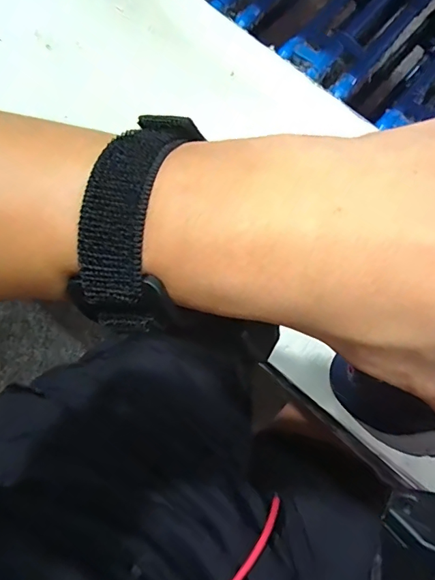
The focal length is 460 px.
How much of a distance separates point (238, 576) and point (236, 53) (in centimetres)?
46.5

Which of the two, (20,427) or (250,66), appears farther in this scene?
(20,427)

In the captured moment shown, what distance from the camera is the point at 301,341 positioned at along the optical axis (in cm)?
38.9

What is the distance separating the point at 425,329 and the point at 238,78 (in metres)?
0.364

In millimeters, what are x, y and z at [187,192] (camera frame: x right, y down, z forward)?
(-9, -29, 134)

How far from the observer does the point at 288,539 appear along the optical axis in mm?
478

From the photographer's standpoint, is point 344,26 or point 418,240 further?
point 344,26

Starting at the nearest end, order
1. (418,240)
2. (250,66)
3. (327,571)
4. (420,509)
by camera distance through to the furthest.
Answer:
(418,240) < (420,509) < (250,66) < (327,571)

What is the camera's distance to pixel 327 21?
19.97 inches

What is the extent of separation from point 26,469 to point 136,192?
0.393 m

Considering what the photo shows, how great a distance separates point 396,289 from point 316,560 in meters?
0.426

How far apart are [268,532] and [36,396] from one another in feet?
0.856

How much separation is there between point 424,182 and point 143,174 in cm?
8.5

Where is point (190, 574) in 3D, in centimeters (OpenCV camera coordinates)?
(-2.2, 23.2, 41.1)

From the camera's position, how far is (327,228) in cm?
12.9

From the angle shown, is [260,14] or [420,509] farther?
[260,14]

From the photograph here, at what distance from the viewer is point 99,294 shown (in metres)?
0.148

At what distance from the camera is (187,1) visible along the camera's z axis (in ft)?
1.349

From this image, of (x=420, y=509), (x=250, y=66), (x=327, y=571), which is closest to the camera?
(x=420, y=509)

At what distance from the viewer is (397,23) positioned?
20.03 inches

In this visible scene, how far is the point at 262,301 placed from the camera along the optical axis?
0.135m

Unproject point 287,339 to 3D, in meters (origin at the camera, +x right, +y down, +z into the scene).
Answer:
(0.058, 0.040, 0.389)

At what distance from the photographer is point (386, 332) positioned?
0.137 metres
